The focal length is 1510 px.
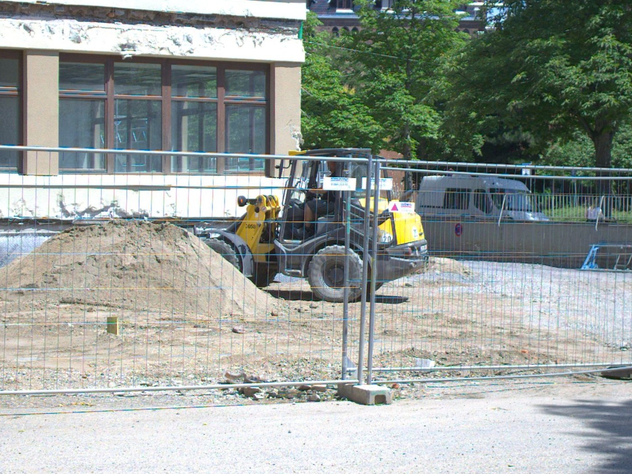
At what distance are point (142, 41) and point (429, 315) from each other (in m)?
12.5

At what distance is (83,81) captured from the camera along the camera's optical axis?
125 feet

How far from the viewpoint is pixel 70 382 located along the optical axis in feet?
43.4

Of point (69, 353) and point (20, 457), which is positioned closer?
point (20, 457)

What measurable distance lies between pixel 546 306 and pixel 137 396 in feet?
43.0

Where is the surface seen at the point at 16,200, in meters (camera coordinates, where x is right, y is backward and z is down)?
(-6.11, -30.78, -0.74)

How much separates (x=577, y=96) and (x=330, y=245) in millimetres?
22784

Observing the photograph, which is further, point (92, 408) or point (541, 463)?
point (92, 408)

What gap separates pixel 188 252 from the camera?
2218 cm

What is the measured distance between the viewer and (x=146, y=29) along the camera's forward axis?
32192 mm

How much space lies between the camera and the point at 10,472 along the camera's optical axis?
362 inches

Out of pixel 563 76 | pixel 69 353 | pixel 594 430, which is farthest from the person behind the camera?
pixel 563 76

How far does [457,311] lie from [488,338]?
468 centimetres

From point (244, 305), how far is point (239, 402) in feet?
30.0

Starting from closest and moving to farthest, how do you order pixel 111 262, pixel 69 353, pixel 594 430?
pixel 594 430
pixel 69 353
pixel 111 262

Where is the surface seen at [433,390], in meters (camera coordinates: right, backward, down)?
(1.03, -13.24, 1.33)

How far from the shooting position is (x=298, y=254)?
80.1 ft

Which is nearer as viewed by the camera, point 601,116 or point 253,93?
point 253,93

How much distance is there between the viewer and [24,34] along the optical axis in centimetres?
3077

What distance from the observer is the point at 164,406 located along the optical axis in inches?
476

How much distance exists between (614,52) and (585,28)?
2.87m

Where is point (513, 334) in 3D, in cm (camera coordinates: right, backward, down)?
(252, -1936, 125)

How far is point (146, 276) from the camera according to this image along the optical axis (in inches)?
857
